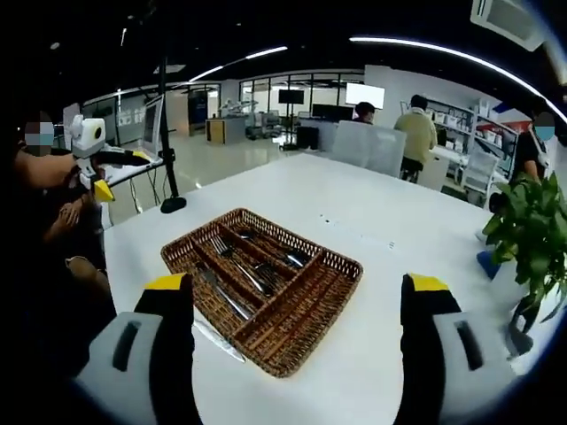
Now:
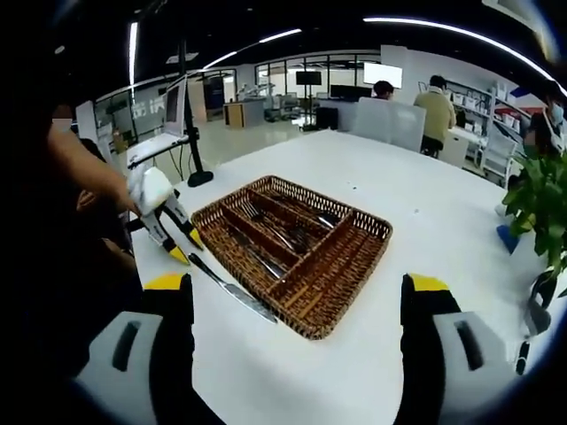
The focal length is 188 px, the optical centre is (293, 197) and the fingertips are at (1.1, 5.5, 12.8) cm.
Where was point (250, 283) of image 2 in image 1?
[217, 323]
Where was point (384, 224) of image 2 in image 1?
[354, 265]
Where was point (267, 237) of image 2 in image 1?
[234, 279]
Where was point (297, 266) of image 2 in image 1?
[264, 307]
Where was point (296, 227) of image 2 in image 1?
[264, 264]
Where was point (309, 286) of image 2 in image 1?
[275, 327]
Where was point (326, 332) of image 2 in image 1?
[292, 372]
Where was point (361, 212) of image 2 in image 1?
[331, 252]
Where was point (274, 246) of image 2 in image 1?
[241, 287]
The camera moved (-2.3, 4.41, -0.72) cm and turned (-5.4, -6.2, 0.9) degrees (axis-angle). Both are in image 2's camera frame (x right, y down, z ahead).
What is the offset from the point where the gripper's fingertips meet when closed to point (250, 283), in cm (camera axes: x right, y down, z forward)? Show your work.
Same point in image 1: (217, 323)
Lens distortion: too large to triangulate
Depth by eye ~ 24.2 cm
Right of the camera ~ -6.1 cm
Down from the camera ~ 12.3 cm
Offset = (right, down, depth) - fingertips = (-6.1, 12.3, 24.2) - (1.1, 5.5, 12.8) = (-7.2, 6.8, 11.4) cm
Between the fingers? no
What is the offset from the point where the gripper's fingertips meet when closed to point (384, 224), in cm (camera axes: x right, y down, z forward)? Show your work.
Same point in image 1: (354, 265)
Lens distortion: too large to triangulate
Depth by eye ~ 33.4 cm
Right of the camera ~ 17.7 cm
Down from the camera ~ 5.3 cm
Offset = (right, down, depth) - fingertips = (17.7, 5.3, 33.4) - (1.1, 5.5, 12.8) = (16.6, -0.2, 20.6) cm
Between the fingers? no
